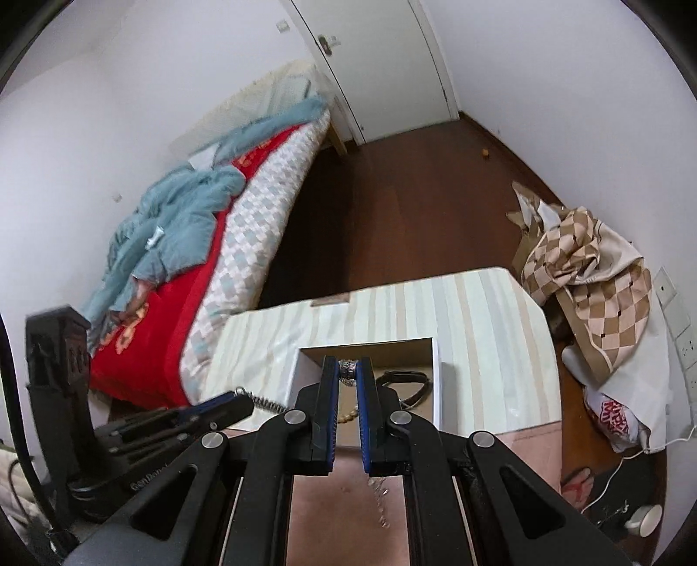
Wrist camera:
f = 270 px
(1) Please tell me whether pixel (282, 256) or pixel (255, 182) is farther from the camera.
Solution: pixel (282, 256)
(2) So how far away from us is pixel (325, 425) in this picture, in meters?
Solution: 0.08 meters
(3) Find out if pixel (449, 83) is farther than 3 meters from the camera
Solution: no
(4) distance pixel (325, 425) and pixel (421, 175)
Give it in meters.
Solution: 1.56 meters
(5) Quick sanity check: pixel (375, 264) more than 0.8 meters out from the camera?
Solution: yes
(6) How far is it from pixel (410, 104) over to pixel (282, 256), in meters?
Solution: 1.58 meters
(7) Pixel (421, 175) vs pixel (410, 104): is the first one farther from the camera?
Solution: no
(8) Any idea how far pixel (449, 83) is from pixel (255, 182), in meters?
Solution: 1.76 meters
